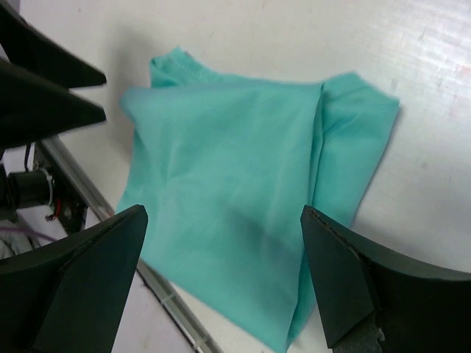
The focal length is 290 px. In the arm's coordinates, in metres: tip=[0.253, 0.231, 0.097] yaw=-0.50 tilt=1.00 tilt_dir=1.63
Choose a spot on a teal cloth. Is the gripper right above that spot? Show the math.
Teal cloth: at (234, 151)
Spot straight below the gripper: (284, 199)
Gap right in the image ~ -0.044 m
Gap up in the image ~ 0.033 m
Image right, in the arm's axes = (cos(yaw), sin(yaw)) = (cos(-0.50), sin(-0.50)) = (0.878, -0.479)
Image up, in the arm's axes = (-sin(yaw), cos(yaw)) = (0.479, 0.878)
Move = gap right * image right + gap up * image up = -0.044 * (0.878, -0.479) + 0.033 * (0.479, 0.878) = (-0.023, 0.050) m
New position = tip + move = (0.253, 0.231) + (-0.023, 0.050) = (0.230, 0.281) m
Distance to move = sqrt((-0.023)**2 + 0.050**2) = 0.055 m
Lined up (within 0.02 m)? 0.055 >= 0.02, so no
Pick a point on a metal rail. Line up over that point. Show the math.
Metal rail: at (199, 337)
Spot straight below the gripper: (284, 199)
Gap right in the image ~ -0.115 m
Gap up in the image ~ -0.165 m
Image right, in the arm's axes = (cos(yaw), sin(yaw)) = (cos(-0.50), sin(-0.50)) = (0.878, -0.479)
Image up, in the arm's axes = (-sin(yaw), cos(yaw)) = (0.479, 0.878)
Move = gap right * image right + gap up * image up = -0.115 * (0.878, -0.479) + (-0.165) * (0.479, 0.878) = (-0.180, -0.090) m
New position = tip + move = (0.253, 0.231) + (-0.180, -0.090) = (0.073, 0.141) m
Distance to move = sqrt((-0.180)**2 + (-0.090)**2) = 0.201 m
Lined up already (within 0.02 m)? 0.201 >= 0.02, so no
